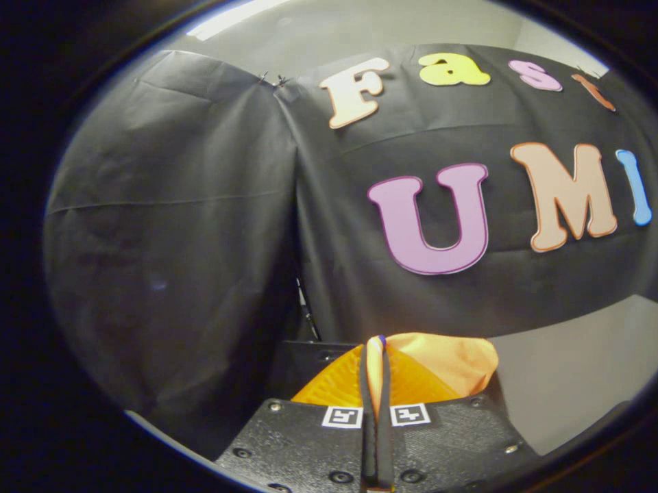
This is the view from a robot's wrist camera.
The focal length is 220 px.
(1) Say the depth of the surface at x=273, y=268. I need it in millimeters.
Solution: I'd say 560 mm.
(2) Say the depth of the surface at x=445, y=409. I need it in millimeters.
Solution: I'd say 50 mm.
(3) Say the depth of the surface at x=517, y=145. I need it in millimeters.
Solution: I'd say 345 mm.
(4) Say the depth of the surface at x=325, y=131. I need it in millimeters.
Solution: I'd say 628 mm.
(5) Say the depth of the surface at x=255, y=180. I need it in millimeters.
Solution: I'd say 566 mm.
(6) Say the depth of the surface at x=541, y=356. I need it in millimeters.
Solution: I'd say 153 mm.
